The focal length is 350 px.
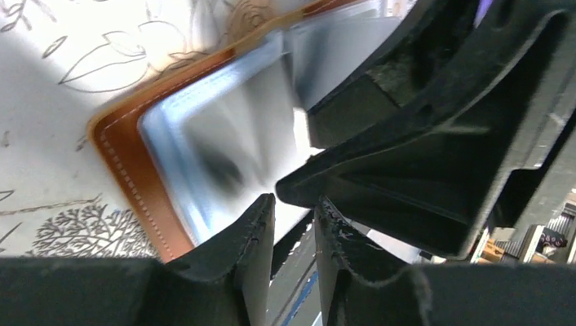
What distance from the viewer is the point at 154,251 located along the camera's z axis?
144mm

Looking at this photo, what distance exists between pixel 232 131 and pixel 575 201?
15.407 feet

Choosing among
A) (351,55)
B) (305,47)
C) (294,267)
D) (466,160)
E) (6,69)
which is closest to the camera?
(6,69)

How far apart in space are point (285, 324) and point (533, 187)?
0.717ft

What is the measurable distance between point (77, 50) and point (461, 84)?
103 mm

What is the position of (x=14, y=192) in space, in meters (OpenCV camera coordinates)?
(-0.074, 0.008, 0.096)

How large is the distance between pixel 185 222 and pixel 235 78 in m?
0.064

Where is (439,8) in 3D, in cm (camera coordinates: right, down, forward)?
(5.6, -5.7, 12.5)

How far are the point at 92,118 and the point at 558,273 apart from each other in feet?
0.372

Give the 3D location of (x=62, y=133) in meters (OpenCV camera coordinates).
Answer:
(-0.064, -0.008, 0.100)

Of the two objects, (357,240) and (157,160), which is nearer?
(357,240)

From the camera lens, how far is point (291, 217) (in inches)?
8.97

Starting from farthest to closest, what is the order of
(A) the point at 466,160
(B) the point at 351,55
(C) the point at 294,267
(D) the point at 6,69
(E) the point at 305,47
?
(C) the point at 294,267, (B) the point at 351,55, (E) the point at 305,47, (A) the point at 466,160, (D) the point at 6,69

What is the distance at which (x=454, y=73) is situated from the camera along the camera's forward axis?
0.308 ft

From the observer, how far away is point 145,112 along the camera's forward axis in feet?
0.380

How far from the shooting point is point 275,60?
0.156 meters

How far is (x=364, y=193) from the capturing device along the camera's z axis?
0.460ft

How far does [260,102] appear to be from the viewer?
160 mm

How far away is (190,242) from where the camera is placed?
6.18 inches

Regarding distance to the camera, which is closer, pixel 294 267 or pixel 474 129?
pixel 474 129

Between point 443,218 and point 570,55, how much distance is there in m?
0.075

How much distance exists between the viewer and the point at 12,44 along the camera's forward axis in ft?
0.276
